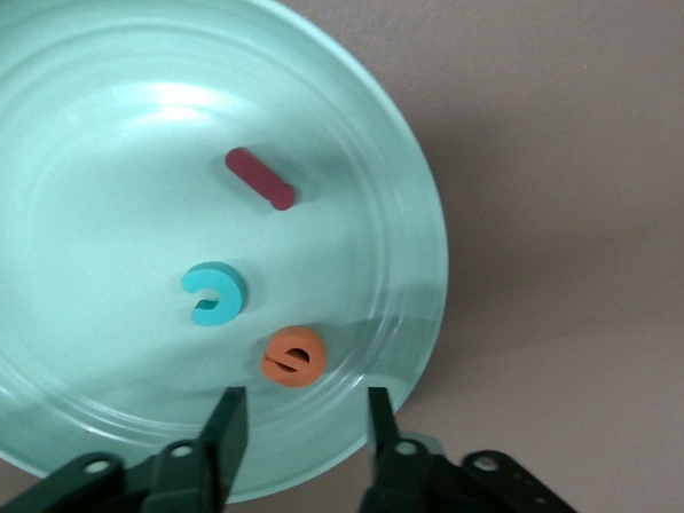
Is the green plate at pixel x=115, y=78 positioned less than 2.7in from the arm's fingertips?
No.
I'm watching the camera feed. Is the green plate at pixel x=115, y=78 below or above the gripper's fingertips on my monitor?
Above.
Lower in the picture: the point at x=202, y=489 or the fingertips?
The point at x=202, y=489.
